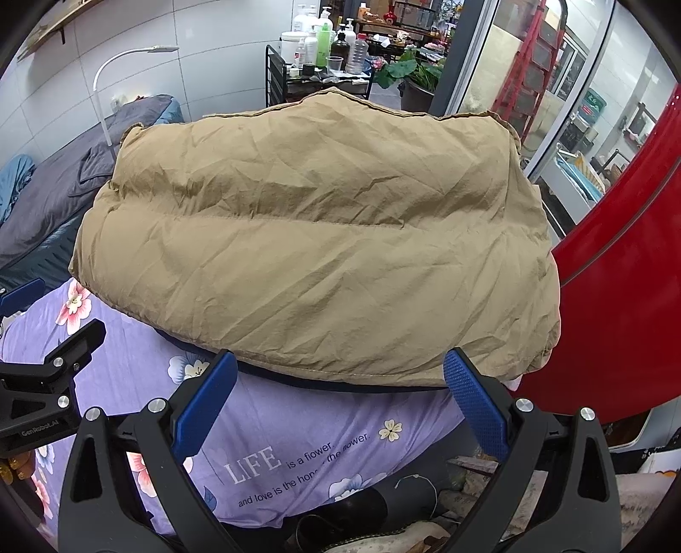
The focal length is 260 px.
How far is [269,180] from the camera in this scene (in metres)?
0.19

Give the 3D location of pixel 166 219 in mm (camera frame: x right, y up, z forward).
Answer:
(-164, 53, 205)

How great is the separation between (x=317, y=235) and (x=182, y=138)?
0.19 m

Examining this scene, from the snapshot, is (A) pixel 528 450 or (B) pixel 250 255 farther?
(B) pixel 250 255

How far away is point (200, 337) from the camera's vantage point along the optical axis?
0.614 ft

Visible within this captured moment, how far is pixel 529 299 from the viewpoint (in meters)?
0.17

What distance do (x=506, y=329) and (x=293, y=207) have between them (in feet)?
0.63

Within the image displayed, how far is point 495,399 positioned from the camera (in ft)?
0.23

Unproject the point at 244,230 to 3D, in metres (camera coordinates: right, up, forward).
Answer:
(-0.073, 0.035, 0.192)

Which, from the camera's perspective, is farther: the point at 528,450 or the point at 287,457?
the point at 287,457

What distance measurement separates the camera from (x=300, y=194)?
18.8cm

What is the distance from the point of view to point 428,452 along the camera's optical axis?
0.91 metres

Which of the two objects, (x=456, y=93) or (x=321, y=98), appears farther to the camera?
(x=456, y=93)

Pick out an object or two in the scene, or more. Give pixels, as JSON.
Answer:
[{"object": "red panel", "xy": [629, 272]}]

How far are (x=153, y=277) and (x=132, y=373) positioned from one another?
1.156 feet

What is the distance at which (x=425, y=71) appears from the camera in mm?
1694

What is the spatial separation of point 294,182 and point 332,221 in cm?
4.1

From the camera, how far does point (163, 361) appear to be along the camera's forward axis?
0.39 meters
